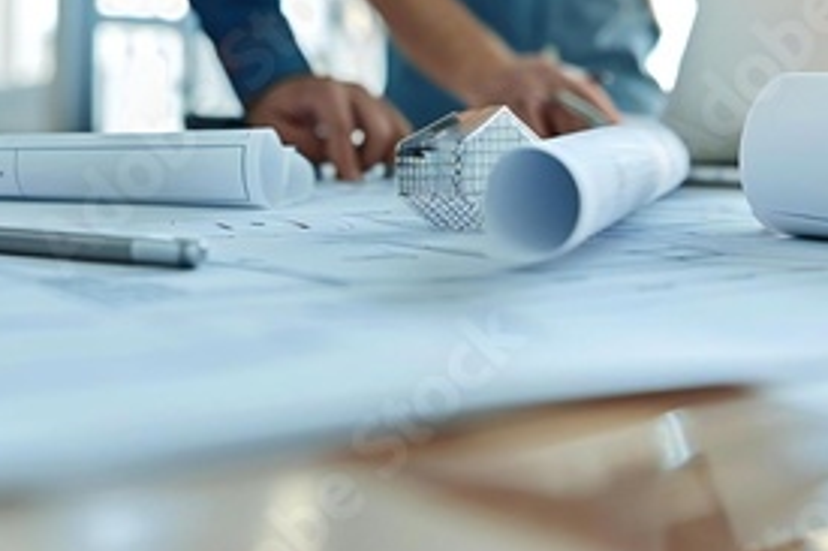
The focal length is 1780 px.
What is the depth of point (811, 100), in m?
0.957
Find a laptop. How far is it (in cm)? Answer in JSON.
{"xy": [811, 4], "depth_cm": 130.5}
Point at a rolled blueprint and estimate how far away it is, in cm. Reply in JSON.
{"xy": [61, 167], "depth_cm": 109.3}
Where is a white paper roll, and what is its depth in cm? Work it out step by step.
Location: (576, 188)
Edge pixels: (486, 227), (681, 143)
Size in the image = √((681 - 486)² + (227 - 143)²) = 212 px
True size ≈ 10.2 cm
Depth = focal length · true size / size in the image = 1780 · 10.2 / 212 = 85.6 cm
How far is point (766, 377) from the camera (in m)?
0.659
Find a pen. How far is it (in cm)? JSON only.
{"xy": [55, 245], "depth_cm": 83.1}
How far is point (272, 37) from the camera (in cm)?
158.4
